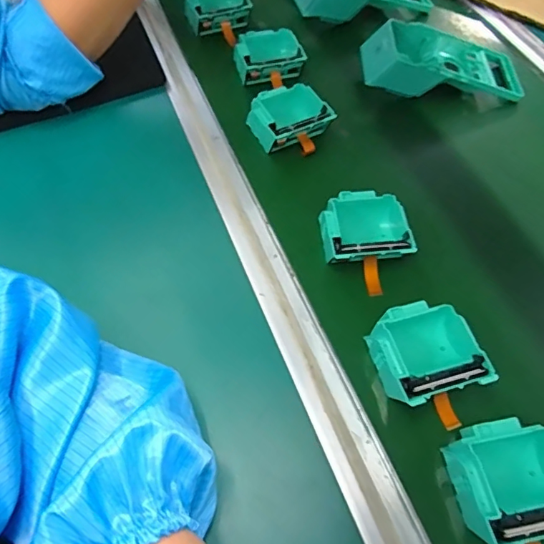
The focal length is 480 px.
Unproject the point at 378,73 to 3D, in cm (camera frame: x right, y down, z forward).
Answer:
(12.2, -22.7, 55.0)

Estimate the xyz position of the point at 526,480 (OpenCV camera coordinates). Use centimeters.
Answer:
(18.3, 15.0, 34.6)

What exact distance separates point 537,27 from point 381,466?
614mm

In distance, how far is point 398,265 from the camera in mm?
444

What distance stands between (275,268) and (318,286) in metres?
0.045

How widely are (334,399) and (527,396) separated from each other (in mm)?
162

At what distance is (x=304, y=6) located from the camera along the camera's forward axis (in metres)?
0.625

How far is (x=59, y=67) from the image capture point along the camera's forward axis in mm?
490

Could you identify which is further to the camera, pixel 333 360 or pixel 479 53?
pixel 479 53

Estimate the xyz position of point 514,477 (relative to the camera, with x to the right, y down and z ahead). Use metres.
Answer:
(0.174, 0.147, 0.345)

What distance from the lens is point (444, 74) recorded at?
0.545 meters

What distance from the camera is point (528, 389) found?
39.8cm

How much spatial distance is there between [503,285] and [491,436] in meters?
0.159

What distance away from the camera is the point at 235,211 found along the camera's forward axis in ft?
1.557

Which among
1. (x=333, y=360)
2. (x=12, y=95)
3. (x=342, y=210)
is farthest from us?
(x=12, y=95)

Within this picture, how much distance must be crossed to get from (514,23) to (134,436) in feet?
2.301

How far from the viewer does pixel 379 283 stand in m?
0.436

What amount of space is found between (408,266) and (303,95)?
8.79 inches

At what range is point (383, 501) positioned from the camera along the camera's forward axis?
13.48 inches

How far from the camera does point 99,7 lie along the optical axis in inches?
18.62

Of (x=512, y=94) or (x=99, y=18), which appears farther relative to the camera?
(x=512, y=94)

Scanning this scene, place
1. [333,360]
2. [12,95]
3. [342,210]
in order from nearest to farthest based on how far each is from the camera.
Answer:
[333,360]
[342,210]
[12,95]

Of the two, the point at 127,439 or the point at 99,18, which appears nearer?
the point at 127,439
